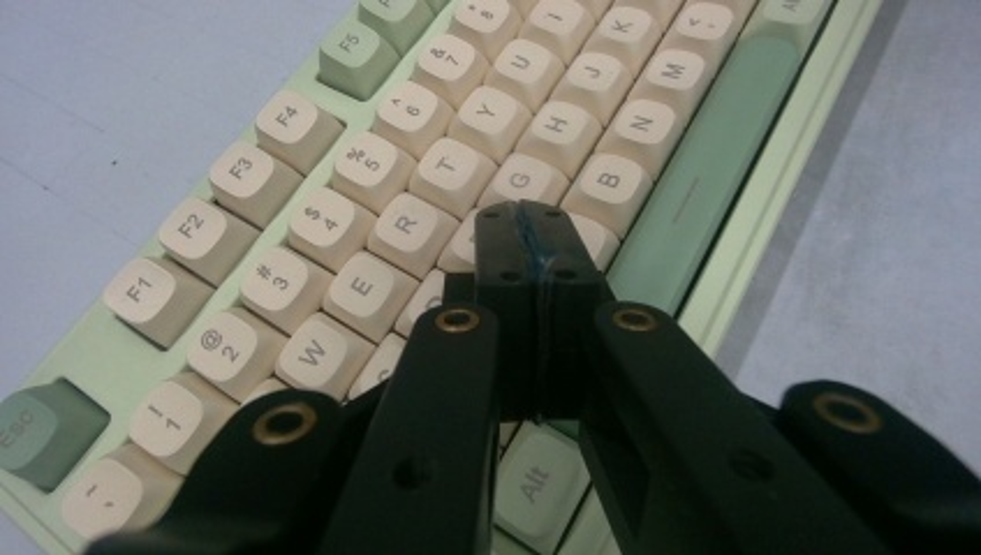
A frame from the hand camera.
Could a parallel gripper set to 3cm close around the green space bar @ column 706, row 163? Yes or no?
yes
